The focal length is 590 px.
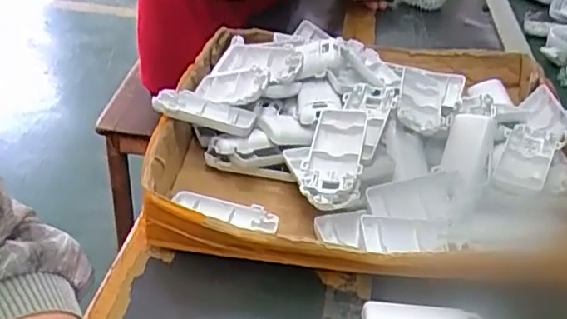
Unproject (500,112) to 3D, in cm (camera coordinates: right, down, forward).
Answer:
(23.0, -4.9, 61.9)

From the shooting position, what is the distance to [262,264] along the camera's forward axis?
48.6cm

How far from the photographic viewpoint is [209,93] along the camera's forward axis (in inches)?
24.30

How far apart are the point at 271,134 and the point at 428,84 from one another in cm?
18.0

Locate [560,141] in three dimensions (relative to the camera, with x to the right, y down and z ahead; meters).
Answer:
(0.273, -0.018, 0.571)

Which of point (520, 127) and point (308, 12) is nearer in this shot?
point (520, 127)

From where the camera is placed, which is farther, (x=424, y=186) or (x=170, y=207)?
(x=424, y=186)

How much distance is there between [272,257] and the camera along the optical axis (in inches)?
18.84

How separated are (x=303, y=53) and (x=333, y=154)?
14.1 cm

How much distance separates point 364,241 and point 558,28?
601mm

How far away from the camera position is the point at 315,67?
0.614 metres

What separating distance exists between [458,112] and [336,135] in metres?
0.129

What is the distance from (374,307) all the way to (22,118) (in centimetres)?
155.0

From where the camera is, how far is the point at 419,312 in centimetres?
43.7

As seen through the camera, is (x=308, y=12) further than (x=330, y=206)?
Yes

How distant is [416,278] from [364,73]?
241mm

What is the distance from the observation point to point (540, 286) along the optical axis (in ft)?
1.514

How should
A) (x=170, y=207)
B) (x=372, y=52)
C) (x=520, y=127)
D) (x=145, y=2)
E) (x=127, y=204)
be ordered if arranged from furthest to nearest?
(x=127, y=204)
(x=145, y=2)
(x=372, y=52)
(x=520, y=127)
(x=170, y=207)

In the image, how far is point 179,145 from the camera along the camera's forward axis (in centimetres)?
56.9

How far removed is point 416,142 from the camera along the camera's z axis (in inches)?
23.08

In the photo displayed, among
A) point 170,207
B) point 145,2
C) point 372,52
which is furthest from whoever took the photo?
point 145,2

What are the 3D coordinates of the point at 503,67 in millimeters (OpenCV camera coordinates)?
(270, -112, 719)

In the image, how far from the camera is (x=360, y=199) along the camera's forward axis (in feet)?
1.687
